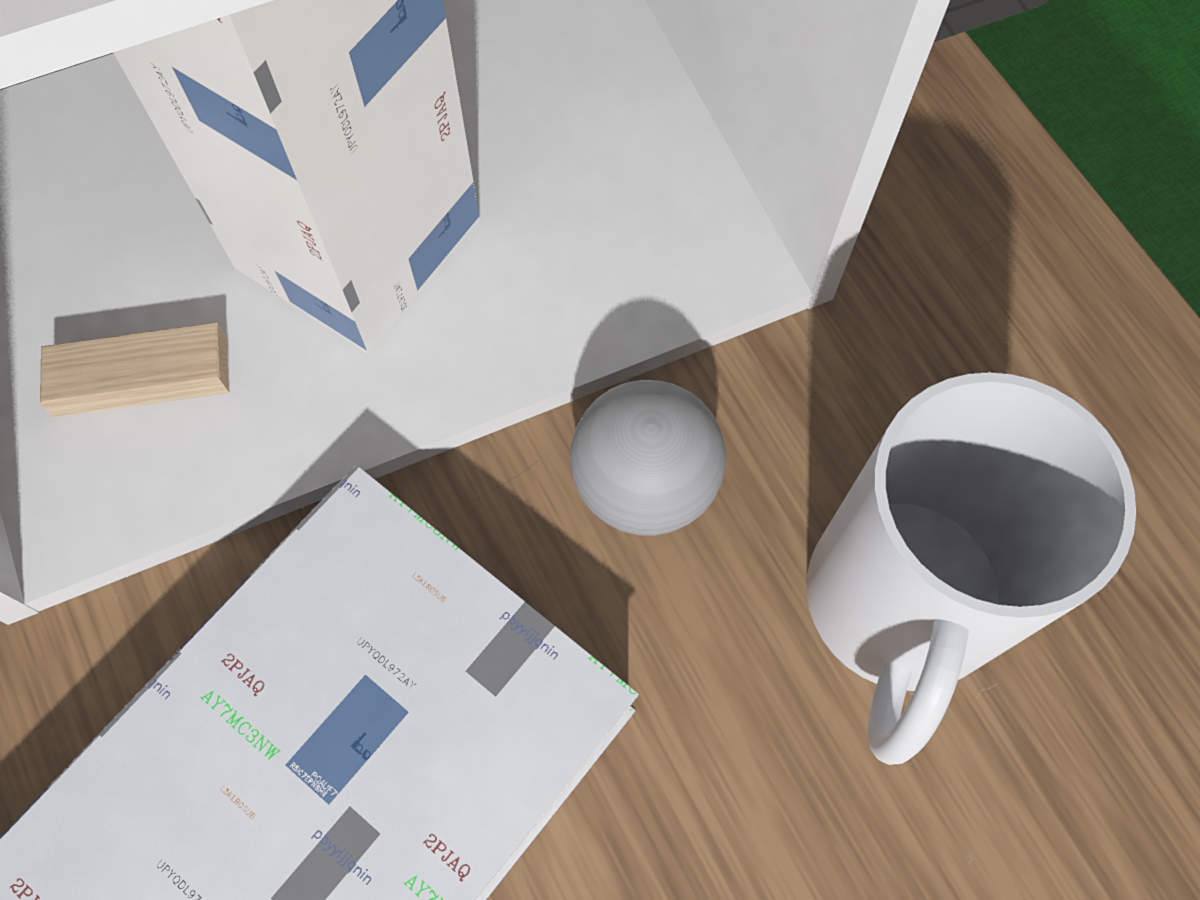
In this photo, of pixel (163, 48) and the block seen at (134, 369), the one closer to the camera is pixel (163, 48).
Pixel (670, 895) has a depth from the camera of 39.5 cm.
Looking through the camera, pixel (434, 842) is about 36.8 cm away.
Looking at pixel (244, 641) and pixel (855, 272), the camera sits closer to pixel (244, 641).
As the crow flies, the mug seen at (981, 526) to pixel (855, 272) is 12.2 cm.
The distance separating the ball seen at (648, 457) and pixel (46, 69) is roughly 22.6 cm.
